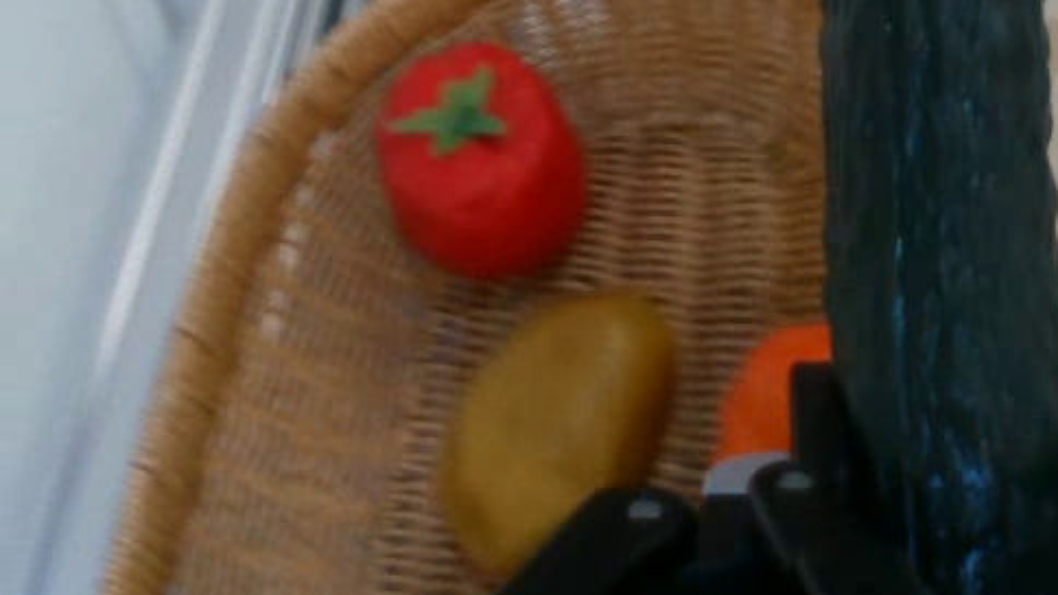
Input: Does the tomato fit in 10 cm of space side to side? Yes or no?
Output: Yes
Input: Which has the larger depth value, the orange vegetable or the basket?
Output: Farther: the basket
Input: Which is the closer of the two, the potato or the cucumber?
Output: The nearer one is the cucumber.
